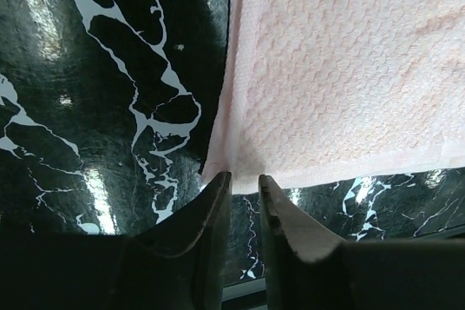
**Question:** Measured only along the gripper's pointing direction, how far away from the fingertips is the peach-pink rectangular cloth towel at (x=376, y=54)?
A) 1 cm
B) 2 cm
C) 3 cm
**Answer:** C)

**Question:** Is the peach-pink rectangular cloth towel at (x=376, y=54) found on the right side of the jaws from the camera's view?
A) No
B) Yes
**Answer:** B)

